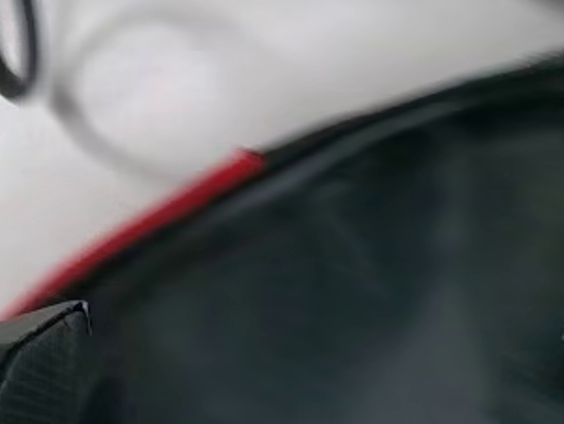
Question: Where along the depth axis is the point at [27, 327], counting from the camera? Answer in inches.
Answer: approx. 3.3 in

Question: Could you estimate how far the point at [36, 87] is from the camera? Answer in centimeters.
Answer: approx. 18.0 cm

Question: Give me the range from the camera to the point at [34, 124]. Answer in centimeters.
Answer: approx. 17.4 cm

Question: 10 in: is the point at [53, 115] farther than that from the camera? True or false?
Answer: false

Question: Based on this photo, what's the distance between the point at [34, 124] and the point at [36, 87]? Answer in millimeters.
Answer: approx. 12 mm

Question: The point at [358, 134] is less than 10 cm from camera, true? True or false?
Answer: false

